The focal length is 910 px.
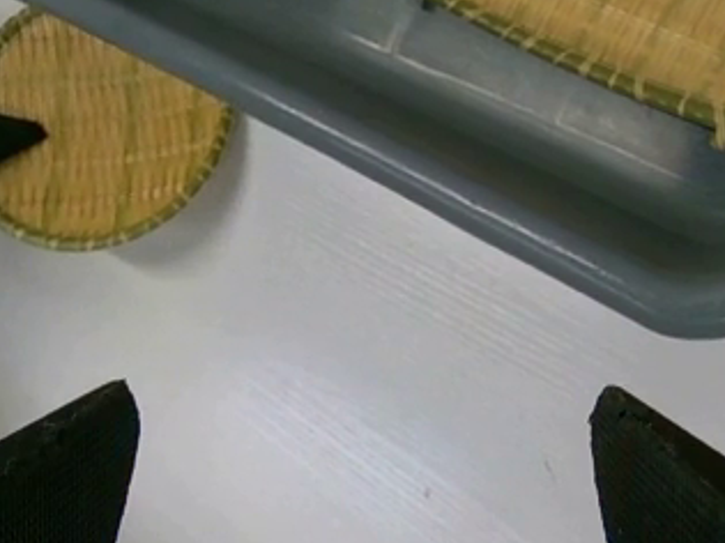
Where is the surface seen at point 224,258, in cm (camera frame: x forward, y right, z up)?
(56.4, -8.5, 0.8)

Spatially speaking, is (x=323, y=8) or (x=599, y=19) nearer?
(x=599, y=19)

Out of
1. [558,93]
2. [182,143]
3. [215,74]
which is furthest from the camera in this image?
[182,143]

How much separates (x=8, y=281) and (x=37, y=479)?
584 millimetres

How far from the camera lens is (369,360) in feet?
1.694

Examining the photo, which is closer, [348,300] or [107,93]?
[348,300]

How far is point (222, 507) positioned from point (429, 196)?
0.305m

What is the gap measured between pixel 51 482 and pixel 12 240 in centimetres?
57.8

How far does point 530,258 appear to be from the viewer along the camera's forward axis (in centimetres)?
32.6

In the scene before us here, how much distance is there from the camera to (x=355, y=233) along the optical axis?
0.521 m

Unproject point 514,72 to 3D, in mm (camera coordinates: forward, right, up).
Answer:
(467, 79, 103)

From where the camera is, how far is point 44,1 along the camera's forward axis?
433 millimetres

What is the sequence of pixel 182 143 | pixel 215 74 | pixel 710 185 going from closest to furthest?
pixel 215 74
pixel 710 185
pixel 182 143

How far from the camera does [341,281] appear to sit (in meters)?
0.525

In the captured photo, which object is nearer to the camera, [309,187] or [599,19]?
[599,19]

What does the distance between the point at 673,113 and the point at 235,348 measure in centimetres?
29.1

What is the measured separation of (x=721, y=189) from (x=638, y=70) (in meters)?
0.069

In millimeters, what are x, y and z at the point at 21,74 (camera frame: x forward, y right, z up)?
(590, -219, 126)

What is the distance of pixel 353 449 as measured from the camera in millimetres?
521

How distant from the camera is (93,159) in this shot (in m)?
0.565

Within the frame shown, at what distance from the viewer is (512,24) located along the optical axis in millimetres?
454

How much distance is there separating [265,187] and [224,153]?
3.8 centimetres

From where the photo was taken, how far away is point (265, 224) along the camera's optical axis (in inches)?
21.64
